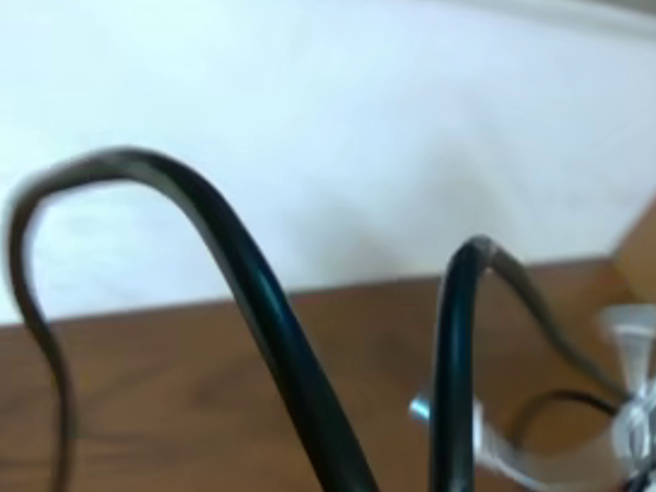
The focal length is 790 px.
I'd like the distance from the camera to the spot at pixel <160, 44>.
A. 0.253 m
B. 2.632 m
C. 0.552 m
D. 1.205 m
C.
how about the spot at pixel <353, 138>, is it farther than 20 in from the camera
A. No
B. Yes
B.
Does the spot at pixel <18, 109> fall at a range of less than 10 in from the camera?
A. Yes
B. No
B.
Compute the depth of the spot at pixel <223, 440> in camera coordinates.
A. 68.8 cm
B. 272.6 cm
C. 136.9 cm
A.
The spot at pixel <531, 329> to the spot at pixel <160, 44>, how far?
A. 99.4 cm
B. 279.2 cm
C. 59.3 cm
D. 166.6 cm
C.
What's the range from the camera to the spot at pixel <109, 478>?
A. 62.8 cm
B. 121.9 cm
A.
